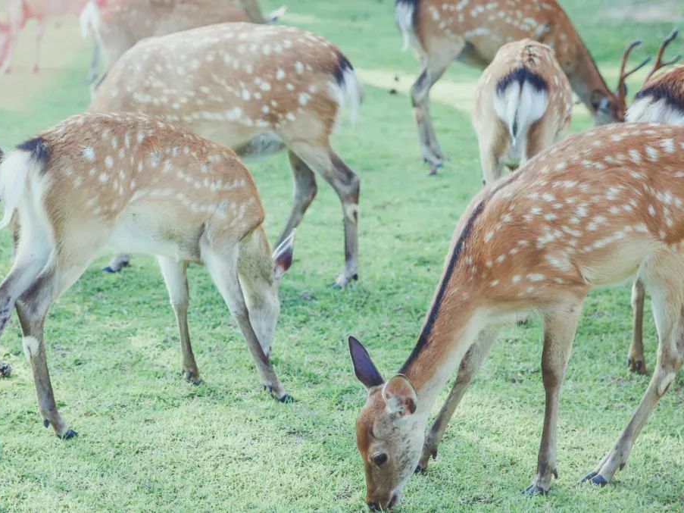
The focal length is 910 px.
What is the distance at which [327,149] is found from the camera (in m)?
5.16

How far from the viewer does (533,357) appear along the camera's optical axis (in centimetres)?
431

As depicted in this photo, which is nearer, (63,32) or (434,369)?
(434,369)

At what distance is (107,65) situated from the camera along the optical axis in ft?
23.1

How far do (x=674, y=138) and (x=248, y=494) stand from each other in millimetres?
2036

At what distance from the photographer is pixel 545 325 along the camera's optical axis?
3270 millimetres

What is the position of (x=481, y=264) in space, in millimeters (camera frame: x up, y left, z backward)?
(-26, -486, -3191)

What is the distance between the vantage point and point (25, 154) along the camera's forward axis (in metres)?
3.35

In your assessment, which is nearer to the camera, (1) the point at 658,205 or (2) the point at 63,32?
(1) the point at 658,205

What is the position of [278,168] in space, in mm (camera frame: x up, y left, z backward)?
(685, 496, -7099)

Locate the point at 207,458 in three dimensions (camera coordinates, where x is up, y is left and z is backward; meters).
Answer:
(-0.76, 0.51, -3.42)

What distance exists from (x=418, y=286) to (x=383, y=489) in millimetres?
2177

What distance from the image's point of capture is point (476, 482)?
3.31 metres

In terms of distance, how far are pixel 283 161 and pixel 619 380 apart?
384 centimetres

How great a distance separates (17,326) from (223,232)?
1.29m

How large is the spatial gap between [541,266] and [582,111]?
5706mm

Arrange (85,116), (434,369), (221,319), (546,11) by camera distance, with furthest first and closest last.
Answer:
1. (546,11)
2. (221,319)
3. (85,116)
4. (434,369)

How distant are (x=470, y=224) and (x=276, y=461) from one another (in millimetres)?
1134

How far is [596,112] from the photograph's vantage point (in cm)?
691

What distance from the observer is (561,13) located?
7.04 m

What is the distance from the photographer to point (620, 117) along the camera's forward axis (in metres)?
6.70

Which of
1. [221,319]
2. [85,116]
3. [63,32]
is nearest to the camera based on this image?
[85,116]
